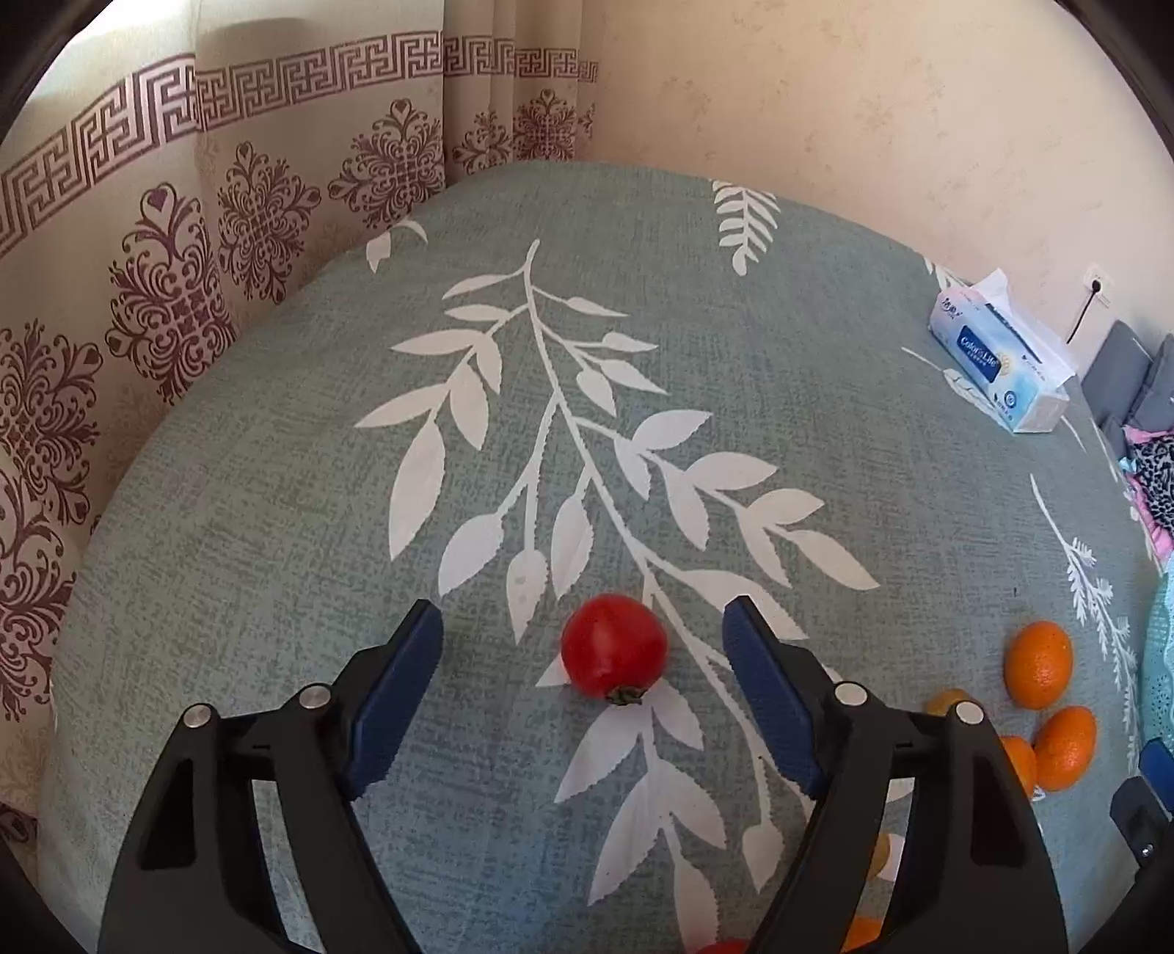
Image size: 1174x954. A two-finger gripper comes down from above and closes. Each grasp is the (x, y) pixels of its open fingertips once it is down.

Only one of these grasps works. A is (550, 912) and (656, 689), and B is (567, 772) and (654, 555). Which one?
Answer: B

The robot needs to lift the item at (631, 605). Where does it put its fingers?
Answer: [[533, 610], [688, 695]]

